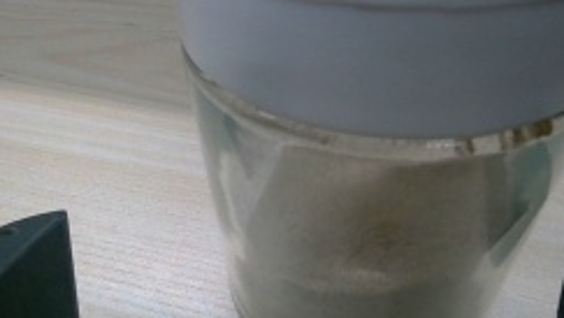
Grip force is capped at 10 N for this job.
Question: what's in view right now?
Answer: A clear container with a pale grey lid on a light wood-grain surface, plus dark gripper parts at the edges.

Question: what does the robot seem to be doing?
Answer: It looks like the gripper is lined up around a lidded container, maybe to pick it up or put it down.

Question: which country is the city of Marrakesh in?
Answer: Marrakesh is in Morocco.

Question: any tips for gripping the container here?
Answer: Grip it gently and keep it upright, since the clear body may be breakable.

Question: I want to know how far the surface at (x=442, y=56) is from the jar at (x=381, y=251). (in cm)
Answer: 4.0 centimetres.

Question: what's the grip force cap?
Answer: 10 N

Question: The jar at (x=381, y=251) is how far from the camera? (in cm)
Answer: 9.1 centimetres.

